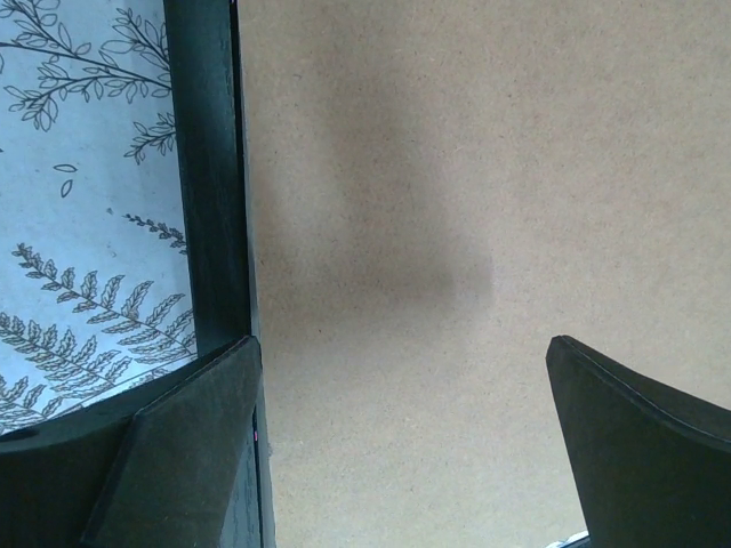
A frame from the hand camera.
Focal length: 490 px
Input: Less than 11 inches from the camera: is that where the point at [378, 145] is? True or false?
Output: true
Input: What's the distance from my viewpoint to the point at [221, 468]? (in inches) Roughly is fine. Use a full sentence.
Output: From the viewpoint of this photo, the point at [221, 468] is 5 inches away.
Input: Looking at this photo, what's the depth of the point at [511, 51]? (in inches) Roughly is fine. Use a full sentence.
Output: The camera's distance to the point at [511, 51] comes out to 6 inches.
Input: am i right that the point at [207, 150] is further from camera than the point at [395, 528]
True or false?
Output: false
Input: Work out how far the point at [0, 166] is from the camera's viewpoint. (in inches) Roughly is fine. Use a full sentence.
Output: The point at [0, 166] is at a depth of 5 inches.
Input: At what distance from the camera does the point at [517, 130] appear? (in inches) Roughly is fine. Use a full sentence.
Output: Looking through the camera, the point at [517, 130] is about 6 inches away.
